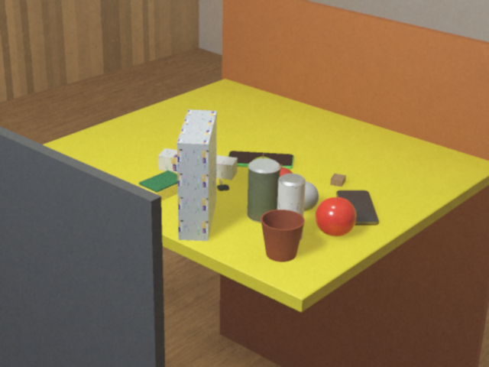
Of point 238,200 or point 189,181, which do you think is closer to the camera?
point 189,181

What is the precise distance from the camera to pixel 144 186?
6.573 ft

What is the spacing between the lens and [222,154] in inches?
88.03

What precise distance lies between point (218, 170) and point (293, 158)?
203 mm

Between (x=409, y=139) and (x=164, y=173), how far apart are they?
666mm

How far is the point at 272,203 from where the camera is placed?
1.902 metres

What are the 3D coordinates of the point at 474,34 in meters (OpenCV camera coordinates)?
(1.130, -0.731, 4.534)

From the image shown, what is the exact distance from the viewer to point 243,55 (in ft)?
8.693

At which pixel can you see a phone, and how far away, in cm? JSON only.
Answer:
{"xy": [361, 206], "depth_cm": 198.0}

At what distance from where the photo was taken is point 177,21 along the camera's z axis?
580.3 cm

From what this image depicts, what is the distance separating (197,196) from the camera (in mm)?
1804

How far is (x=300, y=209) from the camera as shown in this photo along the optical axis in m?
1.818

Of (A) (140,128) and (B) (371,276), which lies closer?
(A) (140,128)

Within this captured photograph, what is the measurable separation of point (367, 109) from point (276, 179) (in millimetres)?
624

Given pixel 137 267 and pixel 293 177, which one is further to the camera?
pixel 293 177

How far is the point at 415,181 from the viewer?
2.118 m

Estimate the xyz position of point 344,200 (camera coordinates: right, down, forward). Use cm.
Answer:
(20.1, 3.5, 185.6)

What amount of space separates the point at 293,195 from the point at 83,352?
0.531 m

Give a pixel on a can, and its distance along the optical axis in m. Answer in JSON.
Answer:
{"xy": [262, 187], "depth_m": 1.880}
